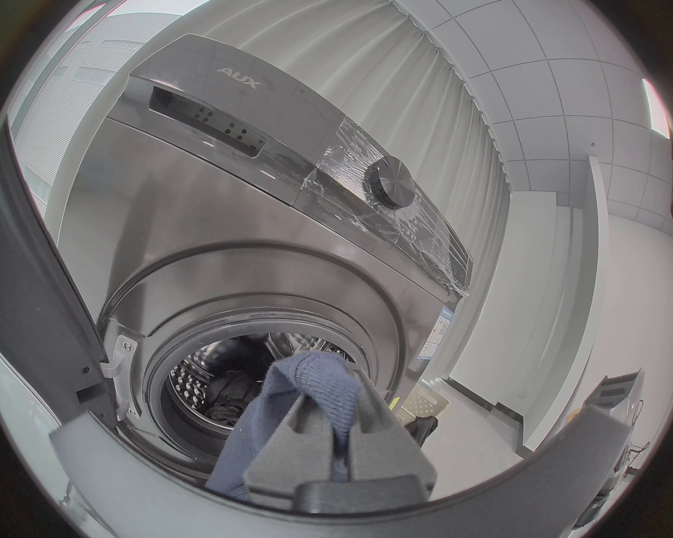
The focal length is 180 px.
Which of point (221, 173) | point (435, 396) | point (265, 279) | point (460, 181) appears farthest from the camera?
point (460, 181)

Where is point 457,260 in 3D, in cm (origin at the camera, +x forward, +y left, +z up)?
(29.2, -22.0, 1.3)

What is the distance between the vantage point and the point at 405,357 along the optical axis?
0.929ft

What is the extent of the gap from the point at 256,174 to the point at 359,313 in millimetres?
188

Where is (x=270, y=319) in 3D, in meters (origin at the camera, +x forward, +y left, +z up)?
(0.167, 0.064, -0.050)

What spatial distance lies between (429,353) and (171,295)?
41.5cm

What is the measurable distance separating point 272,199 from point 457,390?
2.641m

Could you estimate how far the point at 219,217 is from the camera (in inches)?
5.02

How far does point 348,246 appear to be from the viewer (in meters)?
0.184

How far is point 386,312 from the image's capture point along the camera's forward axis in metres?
0.240

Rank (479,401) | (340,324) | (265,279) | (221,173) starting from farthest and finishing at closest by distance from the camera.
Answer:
(479,401) > (340,324) > (265,279) > (221,173)

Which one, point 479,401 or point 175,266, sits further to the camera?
point 479,401

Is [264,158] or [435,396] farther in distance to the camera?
[435,396]

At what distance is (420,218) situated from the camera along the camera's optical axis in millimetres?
222

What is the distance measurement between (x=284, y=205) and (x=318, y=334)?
138mm

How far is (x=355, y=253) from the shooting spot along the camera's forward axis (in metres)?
0.190

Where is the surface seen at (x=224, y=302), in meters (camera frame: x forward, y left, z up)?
(0.149, 0.102, -0.032)

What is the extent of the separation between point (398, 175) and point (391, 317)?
184 mm

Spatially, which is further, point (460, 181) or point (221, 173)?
point (460, 181)

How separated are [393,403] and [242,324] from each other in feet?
1.100

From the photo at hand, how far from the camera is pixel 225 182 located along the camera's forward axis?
0.123 meters

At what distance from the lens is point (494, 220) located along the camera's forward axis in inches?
61.03

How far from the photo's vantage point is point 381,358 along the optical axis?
26.7cm
